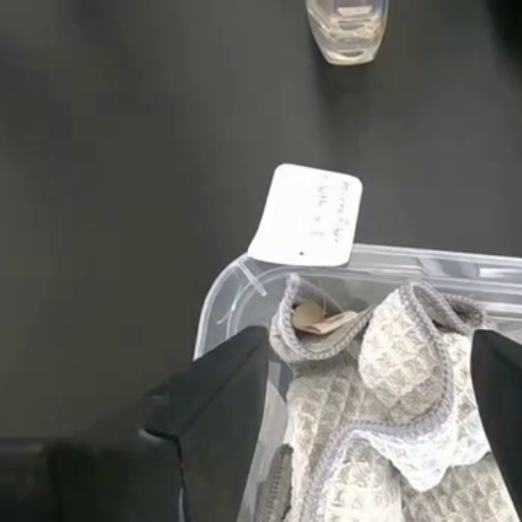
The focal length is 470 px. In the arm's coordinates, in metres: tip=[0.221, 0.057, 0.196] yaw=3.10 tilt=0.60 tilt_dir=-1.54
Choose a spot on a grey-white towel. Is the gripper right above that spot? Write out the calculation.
Grey-white towel: pixel (387, 384)
Where the gripper would land: (371, 353)
Gap right in the image ~ 0.004 m
Gap up in the image ~ -0.010 m
Image right, in the arm's axes = (cos(yaw), sin(yaw)) = (cos(3.10), sin(3.10)) = (-0.999, 0.042)
Image up, in the arm's axes = (-sin(yaw), cos(yaw)) = (-0.042, -0.999)
Move = gap right * image right + gap up * image up = 0.004 * (-0.999, 0.042) + (-0.010) * (-0.042, -0.999) = (-0.004, 0.010) m
Target = tip + move = (0.221, 0.057) + (-0.004, 0.010) = (0.217, 0.067) m
Distance to move = sqrt((-0.004)**2 + 0.010**2) = 0.011 m
Lined up (within 0.02 m)? 0.011 < 0.02, so yes
